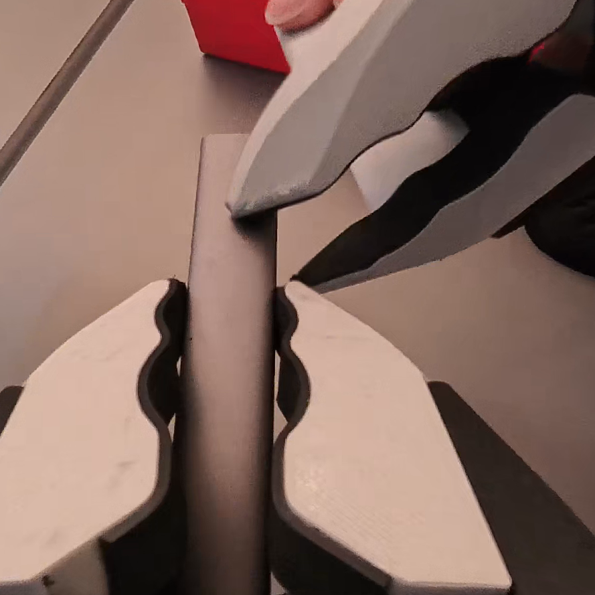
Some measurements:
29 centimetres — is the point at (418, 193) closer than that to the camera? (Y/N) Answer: Y
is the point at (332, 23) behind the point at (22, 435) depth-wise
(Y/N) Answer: Y
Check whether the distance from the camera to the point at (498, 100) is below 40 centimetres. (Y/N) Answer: Y
